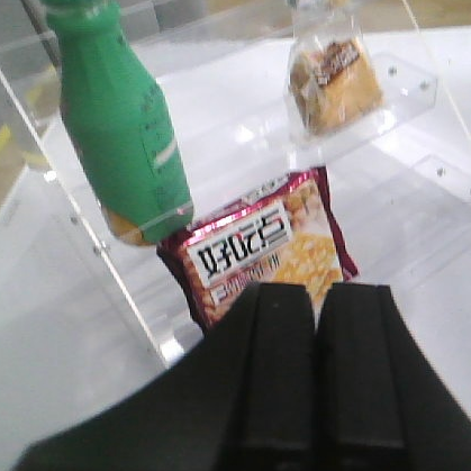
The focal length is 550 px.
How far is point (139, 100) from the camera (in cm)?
34.6
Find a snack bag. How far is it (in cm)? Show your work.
Pixel: (279, 234)
Edge pixels: (188, 303), (335, 223)
Size in pixels = sqrt((335 - 188)^2 + (303 - 223)^2) = 167 px
Actual size: about 13.0 cm
Depth = focal length * actual size / size in pixels = 550 * 13.0 / 167 = 42.8 cm
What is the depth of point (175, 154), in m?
0.387
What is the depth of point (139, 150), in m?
0.358
